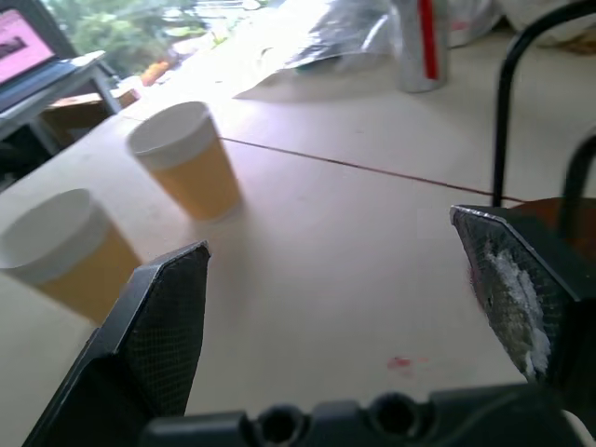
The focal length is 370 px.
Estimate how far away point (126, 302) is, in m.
0.069
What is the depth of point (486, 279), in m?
0.083
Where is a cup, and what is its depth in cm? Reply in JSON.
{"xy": [65, 249], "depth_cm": 22.0}
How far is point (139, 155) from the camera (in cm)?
27.1
